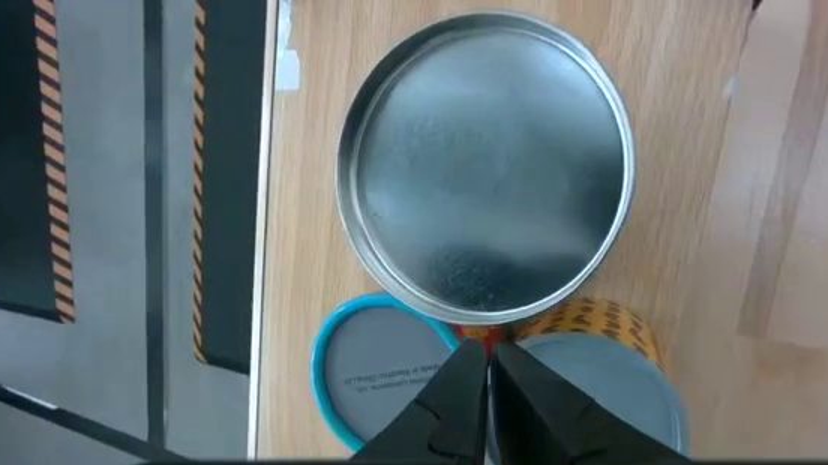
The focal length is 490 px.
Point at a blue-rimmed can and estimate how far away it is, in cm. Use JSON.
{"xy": [377, 363], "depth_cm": 17.3}
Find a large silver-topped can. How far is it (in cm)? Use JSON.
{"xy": [483, 188], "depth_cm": 11.6}
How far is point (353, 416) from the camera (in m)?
0.179
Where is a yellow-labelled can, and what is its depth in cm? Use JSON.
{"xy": [597, 323], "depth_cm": 16.0}
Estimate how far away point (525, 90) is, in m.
0.109
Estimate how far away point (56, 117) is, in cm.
148.8
